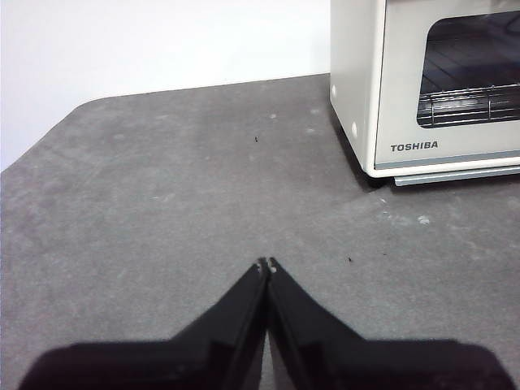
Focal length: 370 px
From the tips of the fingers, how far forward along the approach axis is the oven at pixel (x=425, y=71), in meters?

~0.205 meters

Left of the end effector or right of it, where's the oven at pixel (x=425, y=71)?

Right

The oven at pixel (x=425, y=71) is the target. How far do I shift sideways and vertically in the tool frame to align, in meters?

Right: 0.125 meters, then up: 0.061 meters

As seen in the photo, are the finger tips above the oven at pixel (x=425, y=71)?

No

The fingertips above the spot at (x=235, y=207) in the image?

No

